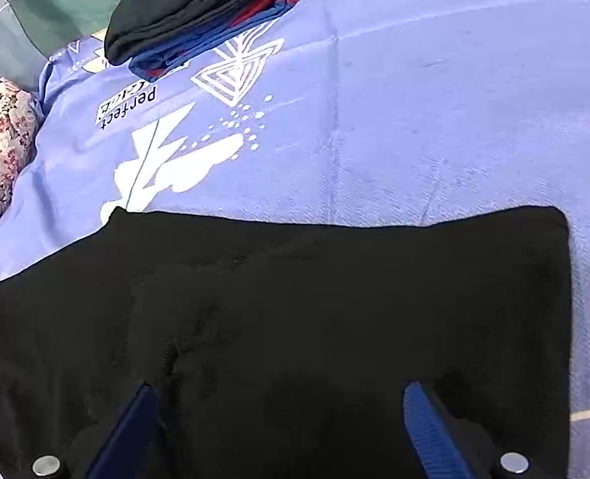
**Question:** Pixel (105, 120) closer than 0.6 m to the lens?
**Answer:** Yes.

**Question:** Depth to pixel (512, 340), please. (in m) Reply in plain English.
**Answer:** Depth: 0.130 m.

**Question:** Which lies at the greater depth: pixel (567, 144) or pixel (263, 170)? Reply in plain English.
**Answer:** Pixel (263, 170) is the farther one.

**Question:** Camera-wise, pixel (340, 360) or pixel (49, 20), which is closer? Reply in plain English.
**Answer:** That's pixel (340, 360).

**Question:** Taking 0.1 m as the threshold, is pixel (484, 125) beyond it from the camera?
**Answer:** Yes.

